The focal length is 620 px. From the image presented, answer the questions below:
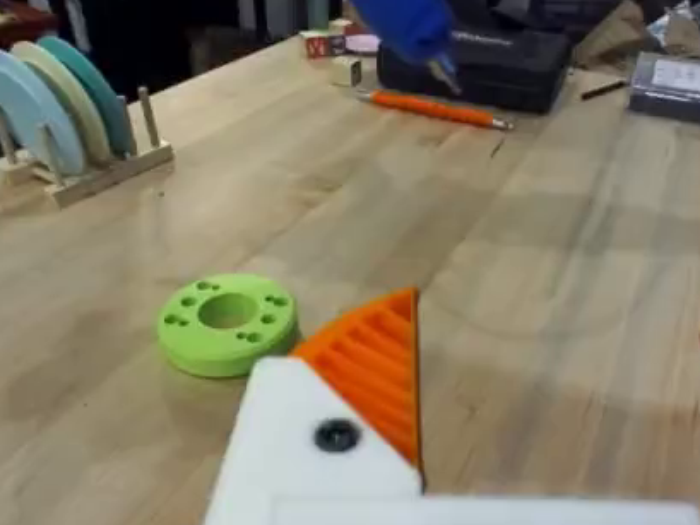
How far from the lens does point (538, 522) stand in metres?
0.097

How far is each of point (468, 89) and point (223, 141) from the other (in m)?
0.310

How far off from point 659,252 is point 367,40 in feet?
1.995

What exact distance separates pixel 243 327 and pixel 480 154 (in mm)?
372

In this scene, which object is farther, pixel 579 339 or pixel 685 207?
pixel 685 207

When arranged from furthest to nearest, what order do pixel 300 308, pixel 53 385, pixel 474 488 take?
pixel 300 308, pixel 53 385, pixel 474 488

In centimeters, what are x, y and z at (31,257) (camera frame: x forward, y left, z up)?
(51.1, 24.3, 0.3)

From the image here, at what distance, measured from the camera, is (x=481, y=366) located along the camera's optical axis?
400mm

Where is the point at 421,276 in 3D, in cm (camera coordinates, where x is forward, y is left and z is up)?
(48.4, -5.7, -1.1)

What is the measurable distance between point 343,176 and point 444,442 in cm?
33.7

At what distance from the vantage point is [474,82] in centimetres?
77.2

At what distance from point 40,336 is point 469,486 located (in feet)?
0.971

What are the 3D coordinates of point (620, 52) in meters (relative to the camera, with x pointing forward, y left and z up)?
(1.396, -0.626, 0.488)

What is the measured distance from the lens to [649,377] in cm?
39.0

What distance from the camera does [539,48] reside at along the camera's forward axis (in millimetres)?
803

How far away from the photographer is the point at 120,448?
355mm

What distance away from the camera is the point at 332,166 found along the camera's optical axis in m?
0.642

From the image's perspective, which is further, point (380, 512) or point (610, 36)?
point (610, 36)

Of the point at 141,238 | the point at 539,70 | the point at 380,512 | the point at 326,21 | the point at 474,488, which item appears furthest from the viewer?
the point at 326,21

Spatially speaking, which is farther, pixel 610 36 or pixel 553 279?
pixel 610 36

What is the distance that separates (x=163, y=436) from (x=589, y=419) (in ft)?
0.816

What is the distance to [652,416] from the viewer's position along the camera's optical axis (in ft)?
1.189

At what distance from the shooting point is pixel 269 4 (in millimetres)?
2573
